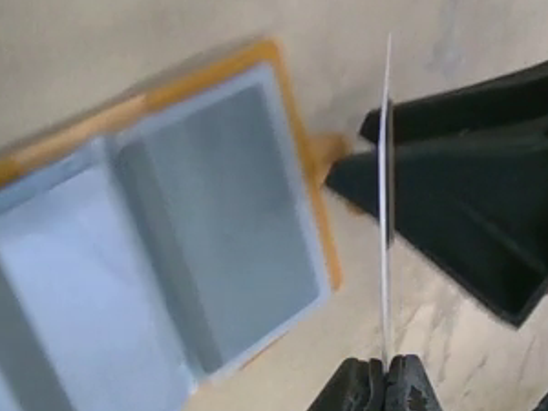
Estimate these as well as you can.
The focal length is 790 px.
Operator: The surface at (479,44) is how far from the camera, in mm?
Robot: 377 millimetres.
Operator: I'd like the distance from the camera to the surface at (474,41). Give it in mm.
Robot: 373 millimetres.
Operator: Tell me the distance from the viewpoint to the surface at (106,203). Give it in mm.
Robot: 234 millimetres.
